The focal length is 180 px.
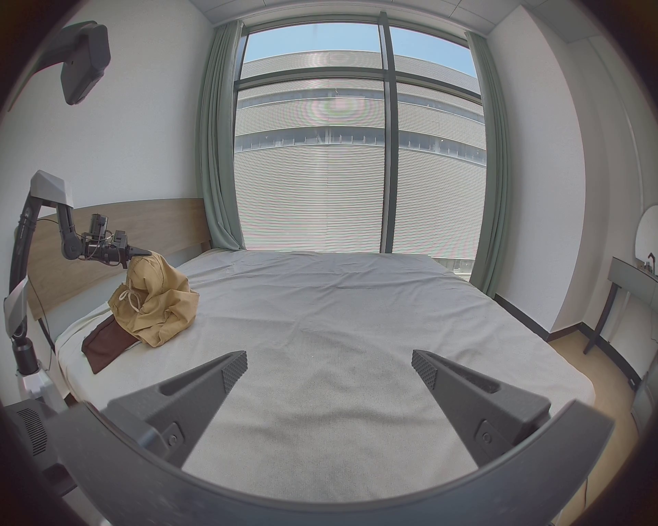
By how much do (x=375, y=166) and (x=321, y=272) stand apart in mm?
1066

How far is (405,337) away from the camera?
0.486 m

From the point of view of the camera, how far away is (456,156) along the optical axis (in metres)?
1.202

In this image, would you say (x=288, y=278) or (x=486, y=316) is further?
(x=288, y=278)

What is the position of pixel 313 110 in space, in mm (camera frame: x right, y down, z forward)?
(-132, -1325, 1242)

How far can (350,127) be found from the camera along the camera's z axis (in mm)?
1290

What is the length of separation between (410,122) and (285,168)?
113.3 centimetres

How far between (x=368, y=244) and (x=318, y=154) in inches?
35.56

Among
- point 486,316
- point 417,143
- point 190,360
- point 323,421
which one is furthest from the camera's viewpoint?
point 417,143

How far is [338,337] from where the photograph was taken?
500 mm

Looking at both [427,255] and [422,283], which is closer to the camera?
[422,283]

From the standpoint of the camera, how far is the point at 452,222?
1369 millimetres

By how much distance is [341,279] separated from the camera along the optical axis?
909 mm

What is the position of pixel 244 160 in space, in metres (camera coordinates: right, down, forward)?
(-0.745, -0.908, 1.353)

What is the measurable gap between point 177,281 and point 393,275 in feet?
3.318

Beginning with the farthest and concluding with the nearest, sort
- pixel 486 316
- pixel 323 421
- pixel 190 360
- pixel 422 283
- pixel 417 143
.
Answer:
pixel 417 143 > pixel 422 283 > pixel 486 316 > pixel 190 360 > pixel 323 421

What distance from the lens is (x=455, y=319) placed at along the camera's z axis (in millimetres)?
546

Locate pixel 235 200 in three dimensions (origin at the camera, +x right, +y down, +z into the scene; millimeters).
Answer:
(-793, -534, 1359)

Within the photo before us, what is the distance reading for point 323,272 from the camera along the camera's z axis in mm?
1017

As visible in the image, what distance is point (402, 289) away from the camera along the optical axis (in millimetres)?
800

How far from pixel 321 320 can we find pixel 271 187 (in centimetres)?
129.0

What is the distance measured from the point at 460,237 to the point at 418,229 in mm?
437

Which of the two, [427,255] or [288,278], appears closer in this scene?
[288,278]
